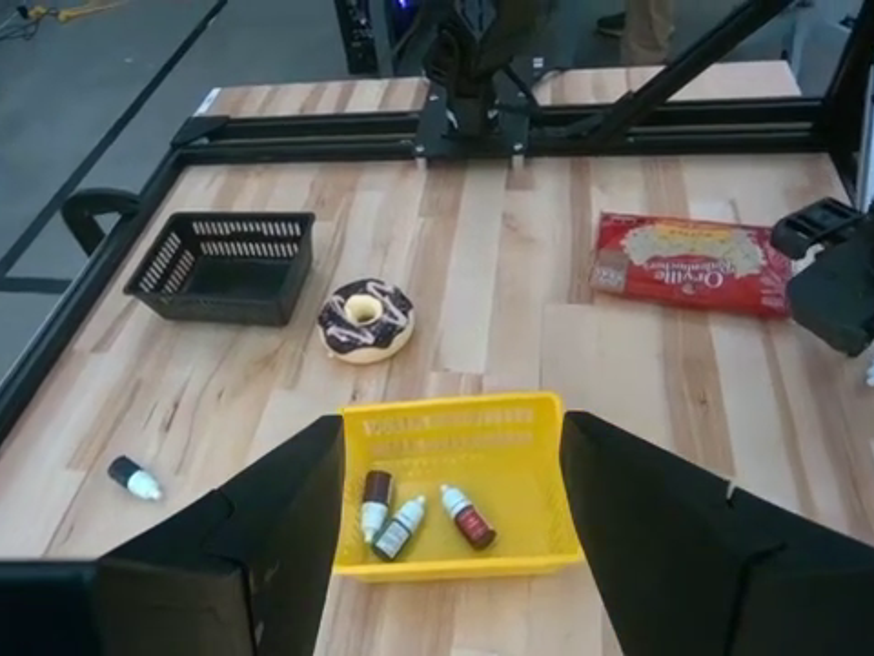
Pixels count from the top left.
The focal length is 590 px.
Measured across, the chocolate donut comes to 8.1 centimetres.
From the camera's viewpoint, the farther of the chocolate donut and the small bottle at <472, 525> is the chocolate donut.
